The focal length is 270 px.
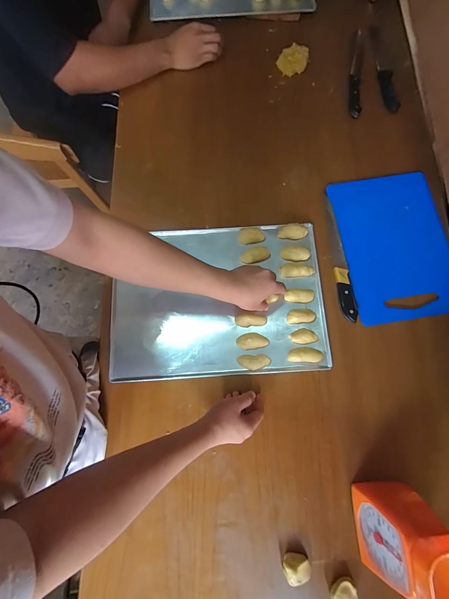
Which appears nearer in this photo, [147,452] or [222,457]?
[147,452]

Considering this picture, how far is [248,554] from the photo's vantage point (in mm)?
474

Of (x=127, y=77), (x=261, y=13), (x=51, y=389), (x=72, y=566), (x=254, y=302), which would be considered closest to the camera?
(x=72, y=566)

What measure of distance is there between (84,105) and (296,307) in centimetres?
89.0

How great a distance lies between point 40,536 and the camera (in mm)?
245

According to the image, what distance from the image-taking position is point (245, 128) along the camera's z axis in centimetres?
67.6

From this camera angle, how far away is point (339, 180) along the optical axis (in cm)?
63.6

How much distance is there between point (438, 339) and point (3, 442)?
726 millimetres

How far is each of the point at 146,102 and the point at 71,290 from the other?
38.40 inches

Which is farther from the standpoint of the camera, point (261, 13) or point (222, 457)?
point (261, 13)

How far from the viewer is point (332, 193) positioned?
24.44 inches

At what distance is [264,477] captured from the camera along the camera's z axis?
1.626 ft

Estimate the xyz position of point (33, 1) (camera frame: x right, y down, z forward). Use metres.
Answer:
(-0.434, -0.678, 0.603)

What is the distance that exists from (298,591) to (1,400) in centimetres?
56.8

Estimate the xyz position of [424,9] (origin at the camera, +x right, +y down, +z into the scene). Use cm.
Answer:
(50.6, -73.4, 67.0)

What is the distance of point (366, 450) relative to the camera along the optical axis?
52.7 centimetres

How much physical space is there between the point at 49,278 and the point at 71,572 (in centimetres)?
135.5

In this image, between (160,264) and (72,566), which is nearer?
(72,566)

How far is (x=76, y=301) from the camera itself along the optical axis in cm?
130.4

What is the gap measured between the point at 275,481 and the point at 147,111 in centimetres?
88.6

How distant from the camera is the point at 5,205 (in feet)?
0.76

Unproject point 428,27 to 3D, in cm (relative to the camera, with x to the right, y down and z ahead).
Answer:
(51.0, -67.9, 66.2)

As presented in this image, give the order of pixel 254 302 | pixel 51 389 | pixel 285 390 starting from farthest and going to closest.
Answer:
pixel 285 390 → pixel 254 302 → pixel 51 389
